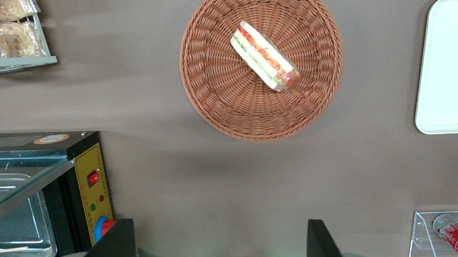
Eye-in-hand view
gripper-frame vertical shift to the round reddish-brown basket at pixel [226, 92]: up by 0.056 meters
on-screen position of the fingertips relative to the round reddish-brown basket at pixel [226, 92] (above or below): below
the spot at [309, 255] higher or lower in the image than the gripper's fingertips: lower
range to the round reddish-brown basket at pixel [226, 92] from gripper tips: 0.447 meters
